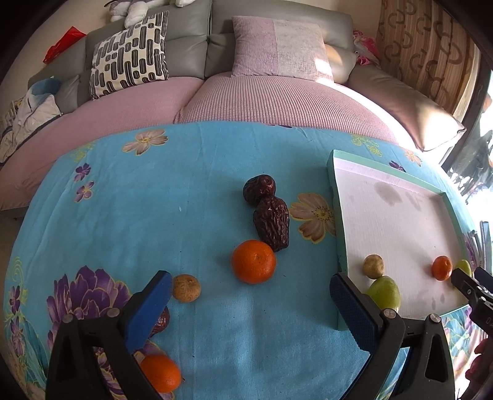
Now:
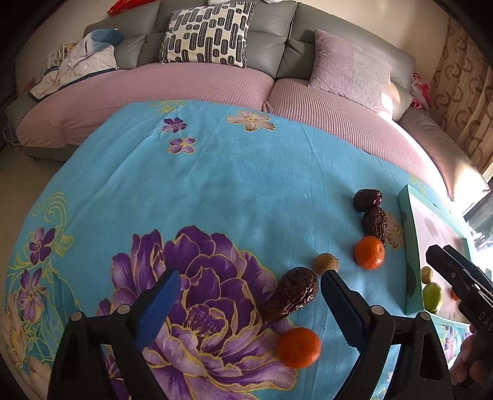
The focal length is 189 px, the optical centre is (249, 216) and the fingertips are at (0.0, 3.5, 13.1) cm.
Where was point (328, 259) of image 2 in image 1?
[176, 283]
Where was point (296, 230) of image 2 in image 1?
[162, 251]
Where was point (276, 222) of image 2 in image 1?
[144, 248]
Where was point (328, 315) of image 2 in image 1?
[195, 342]
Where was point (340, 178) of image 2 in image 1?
[231, 172]
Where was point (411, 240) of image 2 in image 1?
[339, 223]
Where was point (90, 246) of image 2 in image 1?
[36, 294]
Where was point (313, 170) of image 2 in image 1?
[196, 174]
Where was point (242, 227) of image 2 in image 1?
[115, 260]
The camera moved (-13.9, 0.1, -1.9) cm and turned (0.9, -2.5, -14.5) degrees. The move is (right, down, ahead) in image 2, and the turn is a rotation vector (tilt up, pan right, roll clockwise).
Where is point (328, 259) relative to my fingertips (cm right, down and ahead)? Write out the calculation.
Same point in image 1: (176, 283)
Lens distortion: too large to triangulate
Estimated depth ~ 16.3 cm
Right of the camera ~ 7.3 cm
Down from the camera ~ 4.0 cm
From the fingertips = (right, down, depth) - fingertips = (7.3, 4.0, 16.3) - (0.0, 3.5, 13.1) = (7.3, 0.5, 3.2) cm
If I closed now, would that point be between the fingertips? no
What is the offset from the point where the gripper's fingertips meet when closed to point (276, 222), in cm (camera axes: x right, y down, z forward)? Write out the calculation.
Same point in image 1: (144, 248)
Lens distortion: too large to triangulate
Estimated depth ~ 20.0 cm
Right of the camera = (x - centre x) * depth / focal length = (276 - 249) * 20.0 / 189 = 2.9 cm
Down from the camera = (y - centre y) * depth / focal length = (222 - 216) * 20.0 / 189 = 0.6 cm
From the fingertips = (right, down, depth) - fingertips = (2.9, 0.6, 20.0) - (0.0, 3.5, 13.1) = (2.9, -2.9, 6.9) cm
If I closed now, would that point be between the fingertips? no
